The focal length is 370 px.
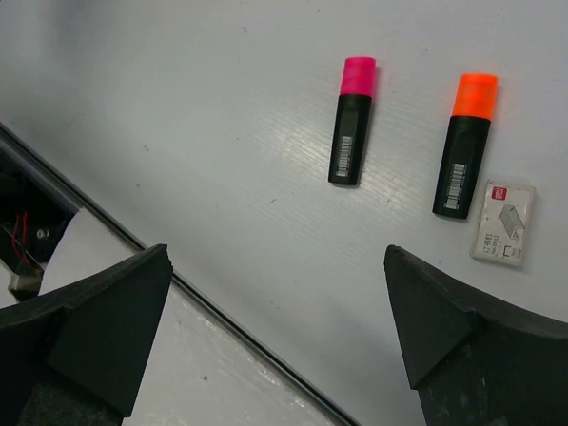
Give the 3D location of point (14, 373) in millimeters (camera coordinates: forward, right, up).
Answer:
(69, -49, -29)

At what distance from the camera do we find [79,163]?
1.445 ft

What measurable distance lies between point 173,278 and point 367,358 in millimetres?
196

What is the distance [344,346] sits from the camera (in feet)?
0.959

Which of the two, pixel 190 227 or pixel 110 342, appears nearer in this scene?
pixel 110 342

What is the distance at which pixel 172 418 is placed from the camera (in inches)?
13.41

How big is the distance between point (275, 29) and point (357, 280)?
24.5 centimetres

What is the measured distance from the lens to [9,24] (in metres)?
0.534

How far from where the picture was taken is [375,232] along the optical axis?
29.3 cm

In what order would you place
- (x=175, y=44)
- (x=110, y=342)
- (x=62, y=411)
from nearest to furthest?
1. (x=62, y=411)
2. (x=110, y=342)
3. (x=175, y=44)

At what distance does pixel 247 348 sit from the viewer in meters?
0.322

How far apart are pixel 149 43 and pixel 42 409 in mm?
424

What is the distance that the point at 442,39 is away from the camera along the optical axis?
0.289 meters

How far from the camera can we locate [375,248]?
29.1 centimetres

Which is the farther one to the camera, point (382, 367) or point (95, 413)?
point (382, 367)

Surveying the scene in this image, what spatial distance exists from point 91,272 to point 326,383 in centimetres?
27.1

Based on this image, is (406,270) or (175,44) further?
(175,44)

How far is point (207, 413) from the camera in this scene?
328 mm

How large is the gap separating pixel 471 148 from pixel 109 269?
0.798ft

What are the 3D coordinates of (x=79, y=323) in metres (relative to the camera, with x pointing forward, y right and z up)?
(0.088, -0.048, -0.026)

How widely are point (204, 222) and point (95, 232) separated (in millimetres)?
137

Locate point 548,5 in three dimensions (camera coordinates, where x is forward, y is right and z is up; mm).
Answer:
(261, 191, 151)

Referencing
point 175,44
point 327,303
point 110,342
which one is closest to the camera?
point 110,342
